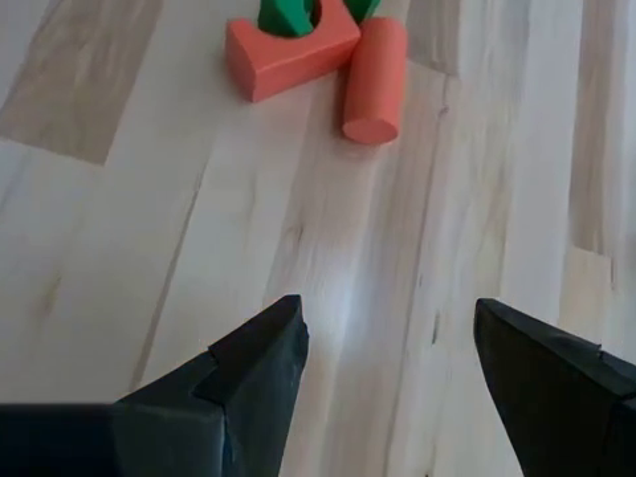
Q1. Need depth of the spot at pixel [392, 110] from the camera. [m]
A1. About 0.218 metres

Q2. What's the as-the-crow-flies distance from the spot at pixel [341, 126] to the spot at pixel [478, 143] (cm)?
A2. About 8.8 centimetres

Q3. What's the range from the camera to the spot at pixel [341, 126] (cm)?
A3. About 23.9 centimetres

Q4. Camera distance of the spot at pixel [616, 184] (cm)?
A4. About 27.8 centimetres

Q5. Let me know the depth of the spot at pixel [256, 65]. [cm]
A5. About 20.1 centimetres

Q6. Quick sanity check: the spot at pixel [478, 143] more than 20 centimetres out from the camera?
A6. Yes

